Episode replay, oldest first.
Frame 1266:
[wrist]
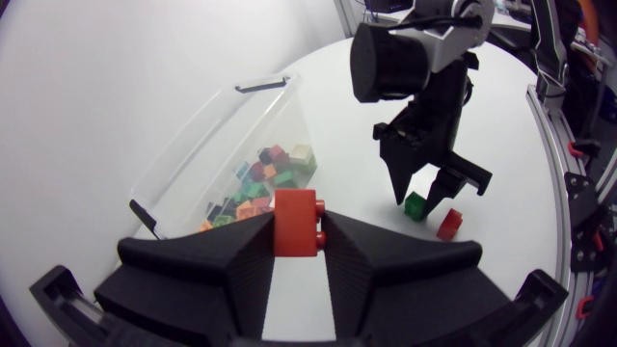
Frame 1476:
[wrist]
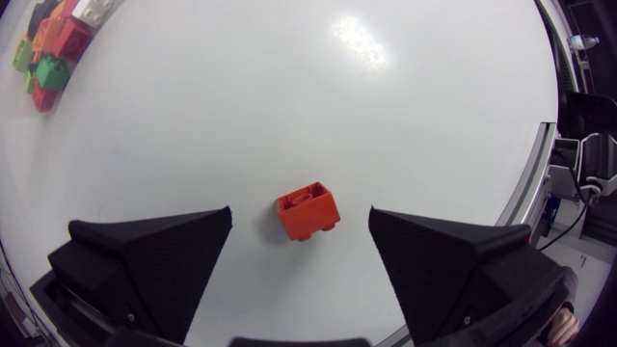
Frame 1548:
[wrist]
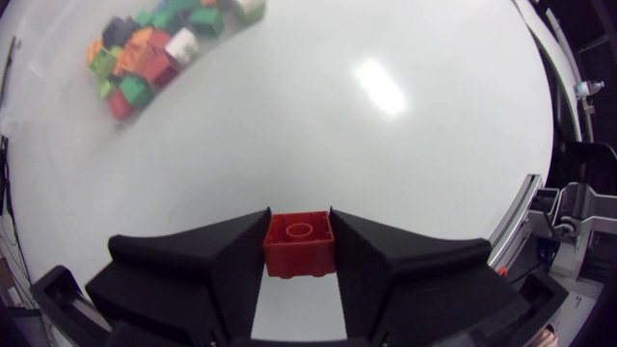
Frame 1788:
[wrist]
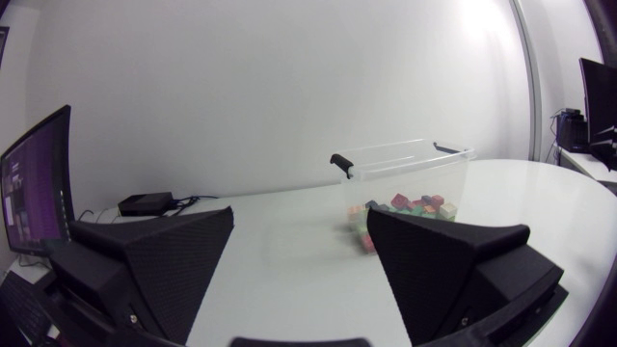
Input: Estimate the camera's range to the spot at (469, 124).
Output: ~77.3 centimeters.
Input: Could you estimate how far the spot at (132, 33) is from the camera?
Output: ~64.8 centimeters.
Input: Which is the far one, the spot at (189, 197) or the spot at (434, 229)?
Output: The spot at (189, 197).
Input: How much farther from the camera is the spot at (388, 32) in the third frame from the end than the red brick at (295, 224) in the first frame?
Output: 4.2 centimeters.
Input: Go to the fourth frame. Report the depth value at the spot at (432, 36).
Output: ~69.1 centimeters.
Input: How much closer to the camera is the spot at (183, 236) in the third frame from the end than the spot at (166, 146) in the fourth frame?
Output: 70.1 centimeters.
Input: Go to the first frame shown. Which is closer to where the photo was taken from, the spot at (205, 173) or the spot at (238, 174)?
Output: The spot at (238, 174).
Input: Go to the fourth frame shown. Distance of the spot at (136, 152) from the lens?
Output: ~76.9 centimeters.
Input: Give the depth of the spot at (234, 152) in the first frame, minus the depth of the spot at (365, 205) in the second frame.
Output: 5.9 centimeters.
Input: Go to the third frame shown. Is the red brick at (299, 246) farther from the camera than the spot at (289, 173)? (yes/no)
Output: No.
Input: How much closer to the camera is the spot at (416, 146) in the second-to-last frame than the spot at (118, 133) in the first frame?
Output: 19.8 centimeters.
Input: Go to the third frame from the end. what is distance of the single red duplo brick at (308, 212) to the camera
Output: ~11.9 centimeters.
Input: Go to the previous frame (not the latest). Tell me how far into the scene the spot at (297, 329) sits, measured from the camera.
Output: ~21.6 centimeters.
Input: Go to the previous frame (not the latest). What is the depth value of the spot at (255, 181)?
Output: ~21.8 centimeters.
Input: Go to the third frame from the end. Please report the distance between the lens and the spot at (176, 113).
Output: ~13.3 centimeters.
